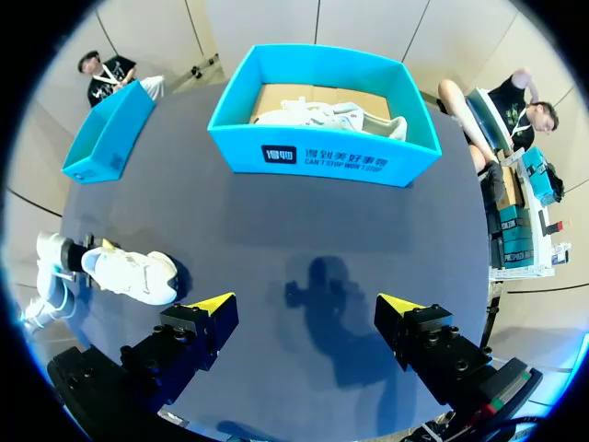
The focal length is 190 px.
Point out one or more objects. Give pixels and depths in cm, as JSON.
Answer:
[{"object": "white shoe", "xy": [322, 116], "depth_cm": 28.5}]

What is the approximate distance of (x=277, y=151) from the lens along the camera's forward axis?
0.965 ft

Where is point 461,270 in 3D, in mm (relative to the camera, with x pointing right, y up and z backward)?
(370, -105, -348)

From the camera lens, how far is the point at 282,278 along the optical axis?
0.331 m

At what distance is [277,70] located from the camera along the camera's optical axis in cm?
38.0

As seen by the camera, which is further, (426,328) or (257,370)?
(257,370)

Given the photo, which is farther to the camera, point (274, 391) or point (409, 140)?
point (409, 140)

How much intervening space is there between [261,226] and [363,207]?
196 mm

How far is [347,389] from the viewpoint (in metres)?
0.284

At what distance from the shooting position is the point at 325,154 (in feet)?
0.964

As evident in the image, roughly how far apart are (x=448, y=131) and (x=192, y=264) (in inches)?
30.80

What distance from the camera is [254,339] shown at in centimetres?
30.3

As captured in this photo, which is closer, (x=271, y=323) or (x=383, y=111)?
(x=271, y=323)

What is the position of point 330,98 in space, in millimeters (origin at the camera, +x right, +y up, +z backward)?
(62, 331, -423)

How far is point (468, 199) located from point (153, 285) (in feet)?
2.438

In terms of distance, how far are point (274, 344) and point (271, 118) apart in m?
0.413

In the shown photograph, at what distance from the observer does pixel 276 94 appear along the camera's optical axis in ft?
1.370

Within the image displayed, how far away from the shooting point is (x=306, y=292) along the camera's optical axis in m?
0.328
